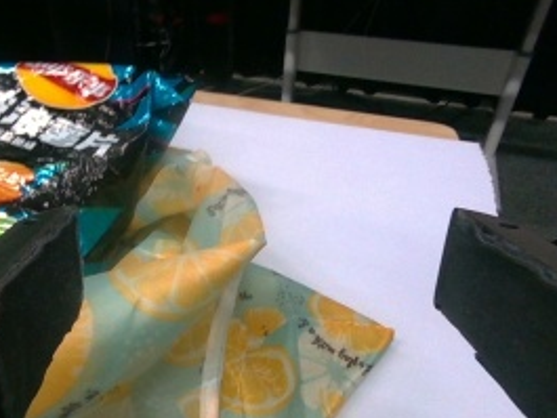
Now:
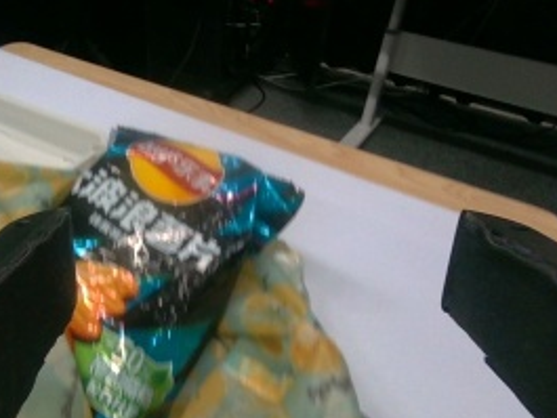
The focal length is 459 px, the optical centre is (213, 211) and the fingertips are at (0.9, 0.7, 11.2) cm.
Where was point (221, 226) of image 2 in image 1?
[117, 122]
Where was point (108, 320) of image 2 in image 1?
[3, 206]
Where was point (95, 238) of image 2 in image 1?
out of view
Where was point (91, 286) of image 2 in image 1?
out of view
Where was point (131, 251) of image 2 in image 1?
[25, 148]
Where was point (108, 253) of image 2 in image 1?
[1, 151]
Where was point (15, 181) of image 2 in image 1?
out of view
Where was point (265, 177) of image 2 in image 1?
[158, 77]
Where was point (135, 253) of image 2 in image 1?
[30, 150]
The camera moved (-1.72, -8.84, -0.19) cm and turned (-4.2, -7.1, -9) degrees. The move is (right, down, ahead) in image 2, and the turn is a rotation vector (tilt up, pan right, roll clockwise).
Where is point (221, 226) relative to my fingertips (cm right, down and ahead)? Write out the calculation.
Same point in image 1: (117, 122)
Lens distortion: small
With the camera's turn undone = (117, 122) rotated by (4.2, 7.1, 9) degrees = (191, 79)
Parallax in y = 79 - 226 = -147 px
Pixels from centre = 79 - 211 = -132 px
Depth = (focal length * move down - pixels from centre * move ahead) / parallax = (459 * (-8.84) - (-132) * (-0.19)) / (-147) = (-4057.56 - 25.08) / (-147) = -4082.64 / (-147) = 27.8 cm
Right of the camera = (x - centre x) * depth / focal length = (221 - 213) * 27.8 / 459 = 0.5 cm
Down from the camera = (y - centre y) * depth / focal length = (226 - 211) * 27.8 / 459 = 0.9 cm
Offset = (right, down, depth) - fingertips = (0.5, 0.9, 27.8) - (0.9, 0.7, 11.2) = (-0.4, 0.2, 16.6) cm
Would closing now pinch that exact spot? no
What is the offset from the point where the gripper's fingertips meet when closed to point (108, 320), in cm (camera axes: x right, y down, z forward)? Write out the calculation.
Same point in image 1: (3, 206)
Lens distortion: small
With the camera's turn undone = (3, 206) rotated by (4.2, 7.1, 9) degrees = (73, 146)
Parallax in y = 146 - 320 = -174 px
Pixels from centre = 146 - 211 = -65 px
Depth = (focal length * move down - pixels from centre * move ahead) / parallax = (459 * (-8.84) - (-65) * (-0.19)) / (-174) = (-4057.56 - 12.35) / (-174) = -4069.91 / (-174) = 23.4 cm
Right of the camera = (x - centre x) * depth / focal length = (108 - 213) * 23.4 / 459 = -5.4 cm
Down from the camera = (y - centre y) * depth / focal length = (320 - 211) * 23.4 / 459 = 5.6 cm
Offset = (right, down, depth) - fingertips = (-5.4, 5.6, 23.4) - (0.9, 0.7, 11.2) = (-6.3, 4.9, 12.2) cm
Would closing now pinch that exact spot? no
